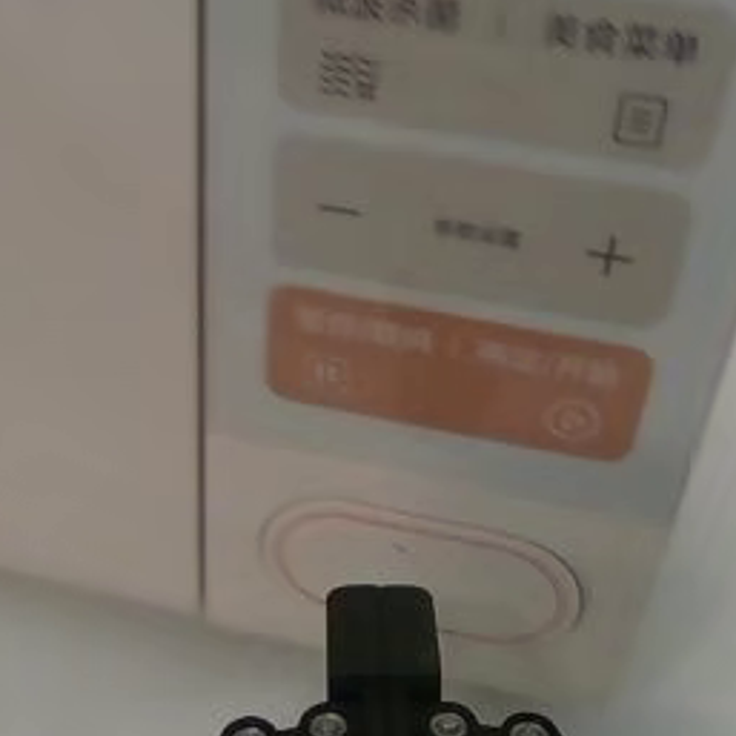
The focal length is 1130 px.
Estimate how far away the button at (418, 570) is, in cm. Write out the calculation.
Physical size ~ 5.7 cm
Opposite edges: (264, 536), (580, 606)
Apparent size = sqrt((580 - 264)**2 + (606 - 536)**2) = 324 px
Distance = focal length * physical size / apparent size = 1130 * 5.7 / 324 = 19.9 cm
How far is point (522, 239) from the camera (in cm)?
16.1
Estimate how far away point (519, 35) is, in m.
0.145
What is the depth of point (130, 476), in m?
0.206
